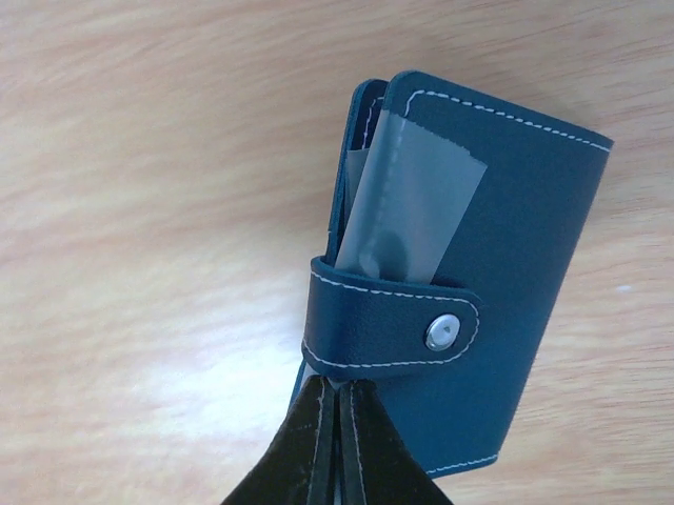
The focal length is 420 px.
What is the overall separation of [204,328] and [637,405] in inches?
5.91

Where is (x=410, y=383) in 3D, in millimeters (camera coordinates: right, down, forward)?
(18, 32, 100)

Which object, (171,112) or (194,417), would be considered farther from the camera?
(194,417)

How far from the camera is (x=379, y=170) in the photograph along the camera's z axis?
8.2 cm

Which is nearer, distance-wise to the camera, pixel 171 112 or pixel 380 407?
pixel 380 407

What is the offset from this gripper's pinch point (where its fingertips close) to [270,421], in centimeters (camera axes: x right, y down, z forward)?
(-2.4, 3.0, 5.8)

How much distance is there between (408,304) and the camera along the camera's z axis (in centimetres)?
8.6

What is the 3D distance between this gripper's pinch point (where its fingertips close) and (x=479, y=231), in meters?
0.051

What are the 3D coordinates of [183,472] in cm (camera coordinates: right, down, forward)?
(-6.0, 8.9, 16.3)

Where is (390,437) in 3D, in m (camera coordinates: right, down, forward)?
(0.009, 0.029, 0.064)

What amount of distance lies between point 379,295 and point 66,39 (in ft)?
0.413

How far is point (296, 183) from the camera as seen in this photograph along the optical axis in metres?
0.131

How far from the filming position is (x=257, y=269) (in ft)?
0.456

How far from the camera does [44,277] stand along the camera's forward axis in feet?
0.484

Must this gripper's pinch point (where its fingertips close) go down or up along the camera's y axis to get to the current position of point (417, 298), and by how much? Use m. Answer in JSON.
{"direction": "up", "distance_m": 0.024}

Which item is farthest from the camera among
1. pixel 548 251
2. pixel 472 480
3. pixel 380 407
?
pixel 472 480

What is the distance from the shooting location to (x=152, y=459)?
0.163m

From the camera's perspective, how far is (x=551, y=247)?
0.358 ft

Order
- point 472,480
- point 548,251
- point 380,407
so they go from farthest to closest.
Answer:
point 472,480
point 548,251
point 380,407

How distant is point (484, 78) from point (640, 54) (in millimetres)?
42

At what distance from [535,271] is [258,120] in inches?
3.58

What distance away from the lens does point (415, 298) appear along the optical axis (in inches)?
3.42

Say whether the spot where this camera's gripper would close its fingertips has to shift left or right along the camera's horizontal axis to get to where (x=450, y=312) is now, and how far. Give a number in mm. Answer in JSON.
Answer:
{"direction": "right", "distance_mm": 25}

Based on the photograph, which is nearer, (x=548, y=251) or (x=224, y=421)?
(x=548, y=251)

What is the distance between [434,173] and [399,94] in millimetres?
18

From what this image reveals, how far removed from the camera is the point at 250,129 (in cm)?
12.8

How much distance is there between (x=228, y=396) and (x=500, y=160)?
0.400ft
